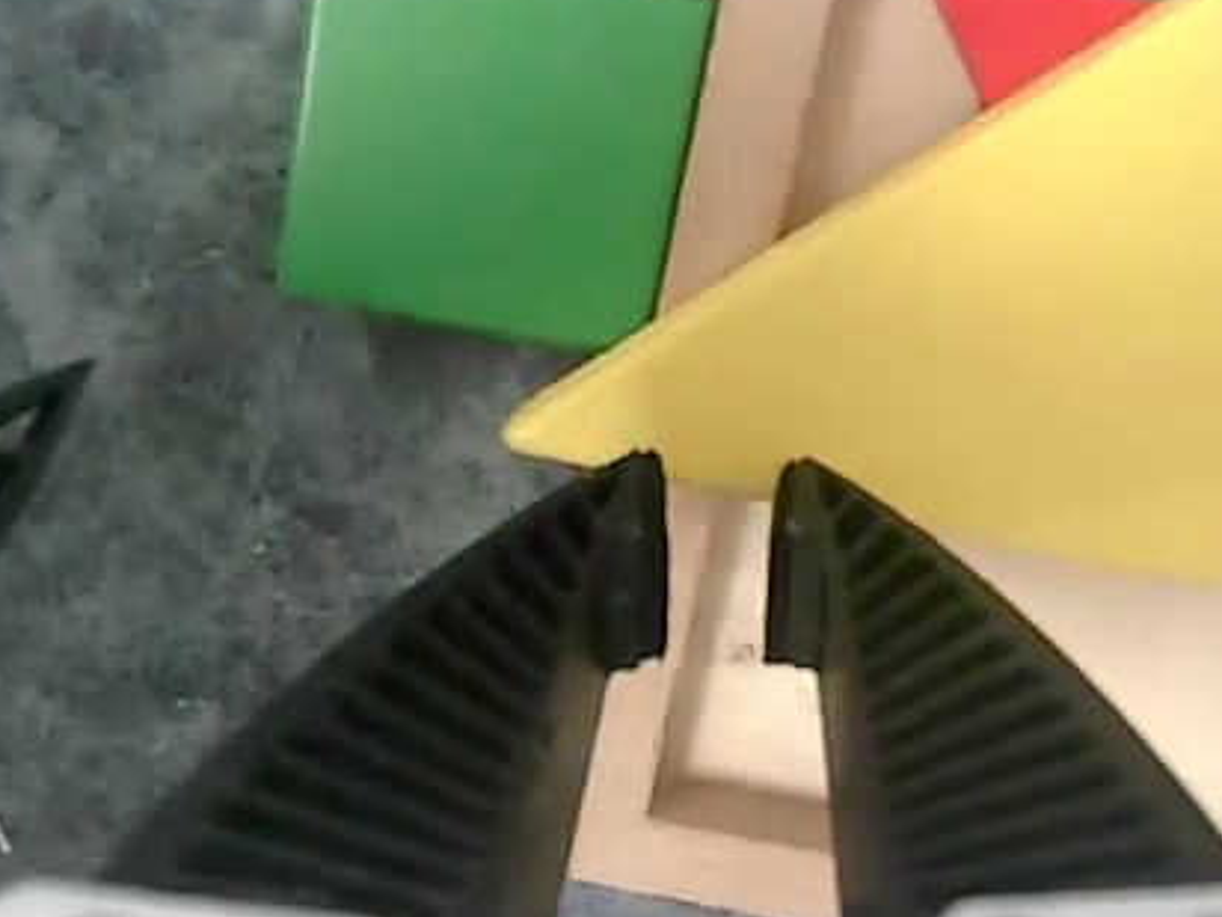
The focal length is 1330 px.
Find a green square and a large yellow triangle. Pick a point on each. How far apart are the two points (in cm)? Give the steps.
Green square: at (499, 102), depth: about 12.2 cm
Large yellow triangle: at (1039, 339), depth: about 12.1 cm
Offset in the image plane: about 5.4 cm
Depth offset = 12.2 - 12.1 = 0.1 cm
Straight-line distance = sqrt(offset in the image plane^2 + depth offset^2) = sqrt(5.4^2 + 0.1^2) = 5.4 cm
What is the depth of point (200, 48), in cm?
13.1
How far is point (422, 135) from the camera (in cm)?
12.3
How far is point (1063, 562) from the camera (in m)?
0.14
